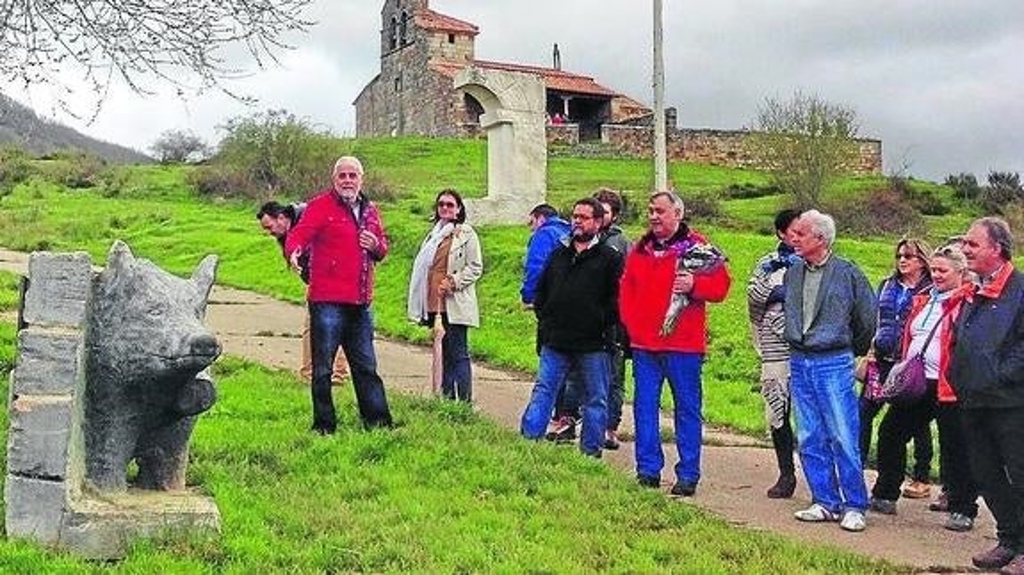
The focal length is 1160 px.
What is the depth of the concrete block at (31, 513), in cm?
499.2
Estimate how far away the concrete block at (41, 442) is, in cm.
495.7
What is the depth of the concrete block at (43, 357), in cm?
501.2
